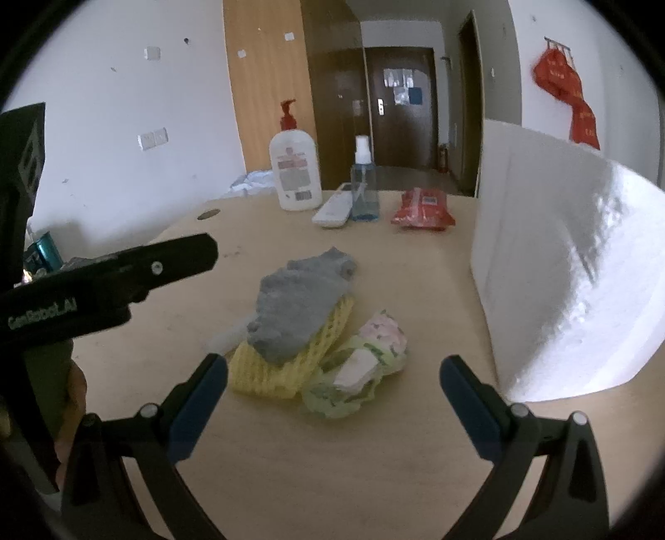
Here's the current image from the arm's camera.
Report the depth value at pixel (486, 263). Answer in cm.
Pixel (486, 263) lies at roughly 19.9cm from the camera.

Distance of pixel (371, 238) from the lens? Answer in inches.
The range from the camera to pixel (371, 238) is 13.1in.

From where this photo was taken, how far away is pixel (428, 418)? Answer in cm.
Measured from the camera, pixel (428, 418) is 14.0cm away.

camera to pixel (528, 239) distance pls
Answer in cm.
Measured from the camera, pixel (528, 239) is 12.0cm away.

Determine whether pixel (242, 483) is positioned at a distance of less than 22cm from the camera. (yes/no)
Yes.

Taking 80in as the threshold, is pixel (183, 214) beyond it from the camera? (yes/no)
No.

